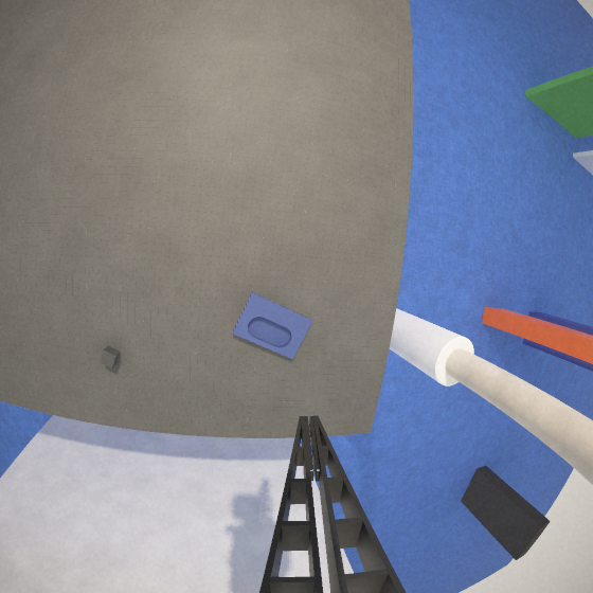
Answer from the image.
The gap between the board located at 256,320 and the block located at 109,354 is 16.2 cm.
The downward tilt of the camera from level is 75 deg.
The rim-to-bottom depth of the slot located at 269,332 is 1.0 cm.
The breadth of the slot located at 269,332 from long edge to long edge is 2.9 cm.
